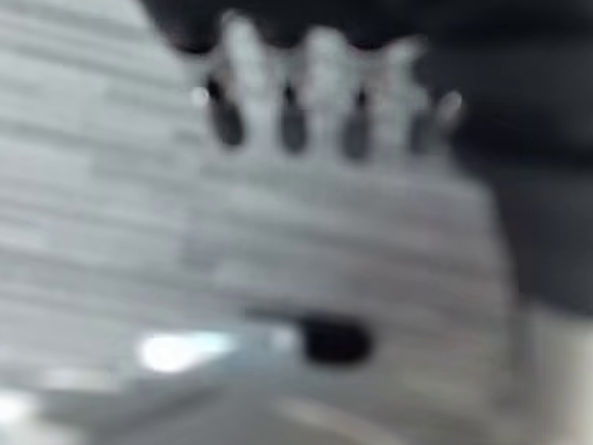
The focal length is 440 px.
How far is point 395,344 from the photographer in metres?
0.607

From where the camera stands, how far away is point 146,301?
24.97 inches

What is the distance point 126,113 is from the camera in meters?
0.653

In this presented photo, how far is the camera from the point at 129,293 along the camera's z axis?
63.7cm

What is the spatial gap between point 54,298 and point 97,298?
0.184 feet

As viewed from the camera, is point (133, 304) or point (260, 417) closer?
point (260, 417)

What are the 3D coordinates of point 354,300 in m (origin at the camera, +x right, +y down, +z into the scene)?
(0.081, 0.109, 0.614)

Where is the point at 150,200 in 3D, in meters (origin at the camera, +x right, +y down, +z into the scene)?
(-0.195, -0.026, 0.645)

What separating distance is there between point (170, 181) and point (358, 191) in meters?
0.255

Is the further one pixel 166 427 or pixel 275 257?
pixel 275 257

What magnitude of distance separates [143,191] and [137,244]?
72mm

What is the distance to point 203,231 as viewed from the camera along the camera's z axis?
637mm

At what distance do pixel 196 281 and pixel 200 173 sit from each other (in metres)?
0.147

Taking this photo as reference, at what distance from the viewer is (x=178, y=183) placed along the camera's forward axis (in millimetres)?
644

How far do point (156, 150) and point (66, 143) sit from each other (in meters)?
0.116

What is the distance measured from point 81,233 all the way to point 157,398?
48.1 cm

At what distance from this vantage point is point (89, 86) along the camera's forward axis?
2.157ft

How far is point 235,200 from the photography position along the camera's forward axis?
636mm

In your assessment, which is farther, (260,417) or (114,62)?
(114,62)

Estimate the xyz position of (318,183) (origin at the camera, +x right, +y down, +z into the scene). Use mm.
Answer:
(31, -52, 628)

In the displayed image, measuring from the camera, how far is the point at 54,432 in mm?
189
